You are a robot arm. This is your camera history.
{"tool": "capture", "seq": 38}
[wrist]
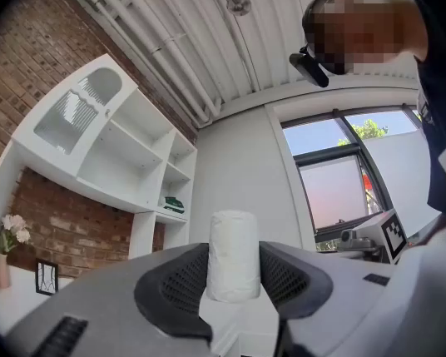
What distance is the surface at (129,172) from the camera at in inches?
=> About 30.6 in
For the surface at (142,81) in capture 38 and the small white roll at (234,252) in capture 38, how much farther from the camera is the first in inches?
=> About 37.2 in
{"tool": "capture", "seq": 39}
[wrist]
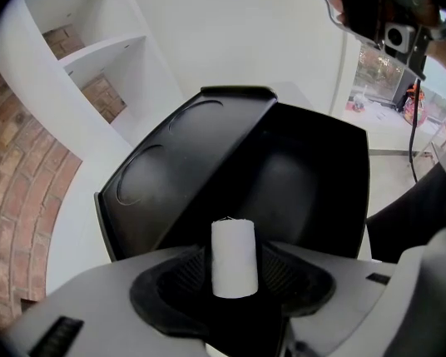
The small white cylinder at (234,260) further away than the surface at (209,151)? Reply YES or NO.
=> NO
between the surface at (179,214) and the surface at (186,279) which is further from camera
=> The surface at (179,214)
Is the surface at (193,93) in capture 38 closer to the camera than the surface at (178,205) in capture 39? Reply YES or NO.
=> NO
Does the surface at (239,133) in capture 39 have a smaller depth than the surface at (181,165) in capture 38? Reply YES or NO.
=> YES
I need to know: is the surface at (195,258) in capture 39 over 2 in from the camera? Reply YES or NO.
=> YES
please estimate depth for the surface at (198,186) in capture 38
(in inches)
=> About 56.4 in
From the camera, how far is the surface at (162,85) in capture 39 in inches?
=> About 13.4 in
